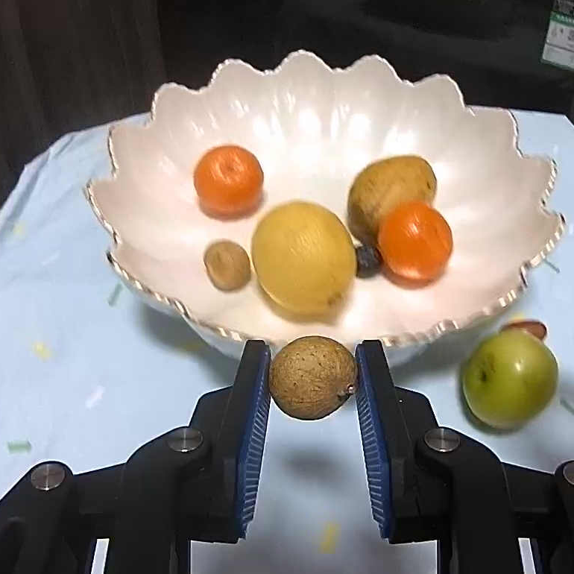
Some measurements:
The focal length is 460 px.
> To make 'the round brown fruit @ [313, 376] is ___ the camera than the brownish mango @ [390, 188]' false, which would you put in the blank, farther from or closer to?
farther from
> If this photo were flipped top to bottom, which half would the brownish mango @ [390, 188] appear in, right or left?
right
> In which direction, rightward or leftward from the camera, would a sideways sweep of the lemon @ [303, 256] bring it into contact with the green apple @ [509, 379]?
rightward
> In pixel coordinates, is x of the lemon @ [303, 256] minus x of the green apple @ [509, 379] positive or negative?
negative
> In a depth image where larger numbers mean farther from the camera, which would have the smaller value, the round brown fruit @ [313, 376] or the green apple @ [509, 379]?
the round brown fruit
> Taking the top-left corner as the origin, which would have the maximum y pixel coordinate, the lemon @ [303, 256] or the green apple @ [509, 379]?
the green apple
